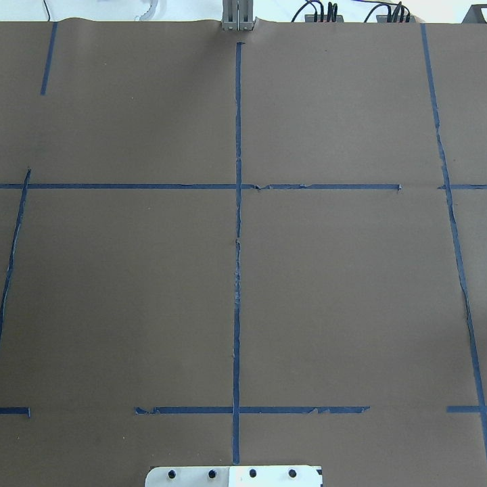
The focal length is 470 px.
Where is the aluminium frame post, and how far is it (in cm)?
(237, 15), 99.0 cm
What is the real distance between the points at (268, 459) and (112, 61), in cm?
82.8
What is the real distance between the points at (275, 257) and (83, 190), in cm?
38.3
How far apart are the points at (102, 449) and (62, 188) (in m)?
0.469
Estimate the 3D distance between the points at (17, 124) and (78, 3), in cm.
45.1
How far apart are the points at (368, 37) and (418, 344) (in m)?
0.661
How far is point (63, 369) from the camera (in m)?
0.773
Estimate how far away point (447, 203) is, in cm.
89.1
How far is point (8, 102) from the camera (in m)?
0.962
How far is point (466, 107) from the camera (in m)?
0.972
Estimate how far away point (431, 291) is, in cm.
82.7
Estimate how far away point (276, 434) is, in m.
0.741
